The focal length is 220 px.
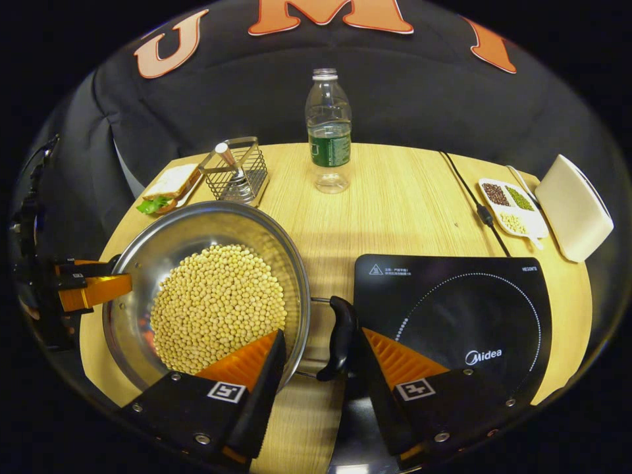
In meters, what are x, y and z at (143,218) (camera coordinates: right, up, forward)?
(-0.373, 0.057, 0.360)

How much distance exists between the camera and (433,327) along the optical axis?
0.16 metres

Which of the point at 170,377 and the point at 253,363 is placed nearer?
the point at 170,377

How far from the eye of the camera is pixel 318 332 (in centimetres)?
19.3

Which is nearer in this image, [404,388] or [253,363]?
[404,388]

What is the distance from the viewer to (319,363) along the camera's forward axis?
6.76 inches

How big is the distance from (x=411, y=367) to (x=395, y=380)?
16 mm

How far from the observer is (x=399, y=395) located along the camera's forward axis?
5.5cm

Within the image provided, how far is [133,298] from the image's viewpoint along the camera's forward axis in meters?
0.16

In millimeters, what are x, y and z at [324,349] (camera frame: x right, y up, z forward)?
(9, -121, 182)

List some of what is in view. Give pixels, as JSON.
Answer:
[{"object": "water bottle", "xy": [328, 128]}, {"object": "black induction cooktop", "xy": [455, 303]}, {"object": "white box", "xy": [573, 207]}, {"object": "steel pot", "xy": [158, 243]}]

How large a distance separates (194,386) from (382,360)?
92mm

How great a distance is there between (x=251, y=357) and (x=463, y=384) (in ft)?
0.35

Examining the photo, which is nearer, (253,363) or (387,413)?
(387,413)

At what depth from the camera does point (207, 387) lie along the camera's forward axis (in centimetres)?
5.8

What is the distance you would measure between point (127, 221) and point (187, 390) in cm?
51.5

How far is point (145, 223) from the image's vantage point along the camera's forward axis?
348 millimetres

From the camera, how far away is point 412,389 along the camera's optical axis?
0.06m
